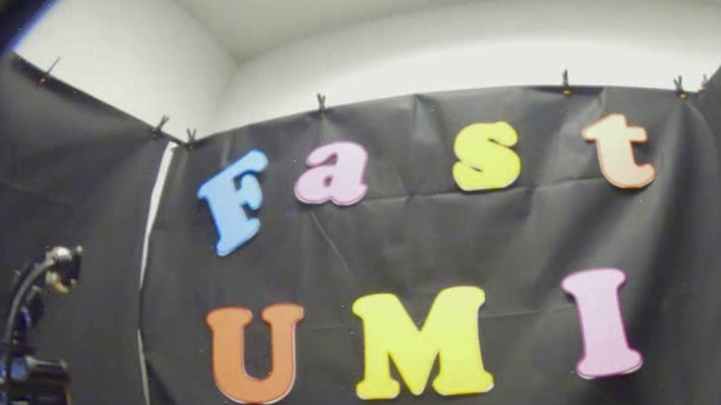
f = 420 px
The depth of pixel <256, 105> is 196cm.
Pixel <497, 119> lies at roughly 122cm from the camera.
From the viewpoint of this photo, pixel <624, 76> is 118cm away.
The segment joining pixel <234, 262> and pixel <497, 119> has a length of 93cm.
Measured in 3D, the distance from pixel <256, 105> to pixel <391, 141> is 98cm.
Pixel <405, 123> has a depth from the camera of 131cm.
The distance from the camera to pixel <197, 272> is 124cm.
